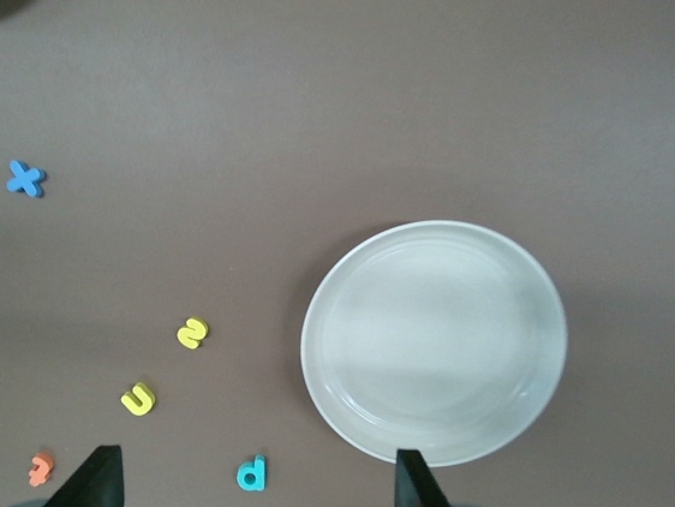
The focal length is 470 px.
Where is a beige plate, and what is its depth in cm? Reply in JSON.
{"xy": [436, 340], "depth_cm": 37.4}
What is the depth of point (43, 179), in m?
0.370
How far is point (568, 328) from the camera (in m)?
0.369
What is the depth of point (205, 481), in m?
0.423
